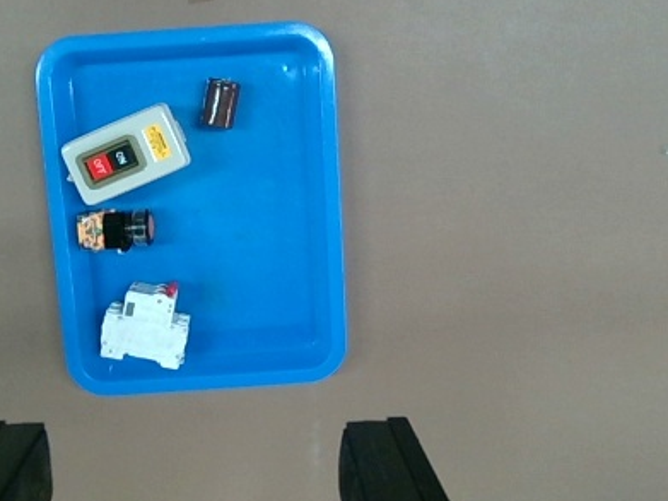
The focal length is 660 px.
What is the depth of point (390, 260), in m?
0.641
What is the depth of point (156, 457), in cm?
66.8
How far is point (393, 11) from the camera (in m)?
0.604
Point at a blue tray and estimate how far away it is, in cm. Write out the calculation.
Position in the image: (250, 219)
Edge pixels: (181, 30), (207, 388)
Apparent size = √((207 − 181)² + (388 − 30)²) = 359 px
Real size ≈ 33.0 cm
Distance = focal length × real size / apparent size = 660 × 33.0 / 359 = 60.7 cm
